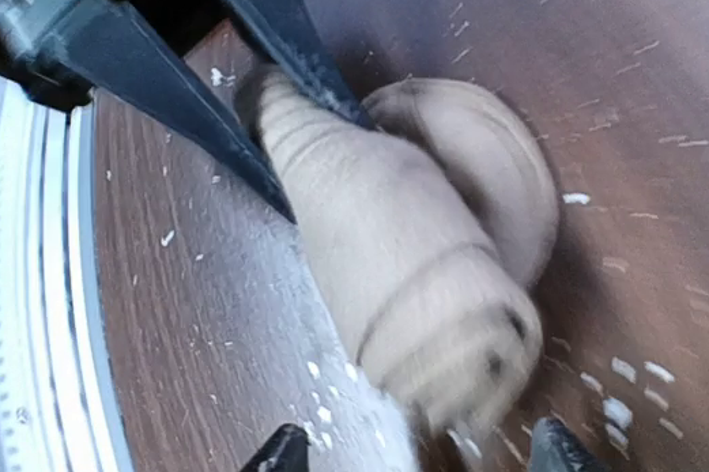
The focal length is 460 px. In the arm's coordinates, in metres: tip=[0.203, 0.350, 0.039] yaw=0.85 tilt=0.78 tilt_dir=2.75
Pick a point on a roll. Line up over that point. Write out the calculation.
Roll: pixel (407, 244)
Spot straight below the gripper: (455, 425)
Gap right in the image ~ 0.003 m
Gap up in the image ~ 0.043 m
Image right, in the arm's axes = (cos(yaw), sin(yaw)) = (cos(0.85), sin(0.85)) = (0.660, 0.751)
Image up, in the arm's axes = (-sin(yaw), cos(yaw)) = (-0.751, 0.660)
Move = gap right * image right + gap up * image up = 0.003 * (0.660, 0.751) + 0.043 * (-0.751, 0.660) = (-0.030, 0.031) m
Goal = tip + move = (0.203, 0.350) + (-0.030, 0.031) = (0.173, 0.381) m
Distance to move = sqrt((-0.030)**2 + 0.031**2) = 0.043 m
Lined up before moving (within 0.02 m)? 0.043 >= 0.02, so no
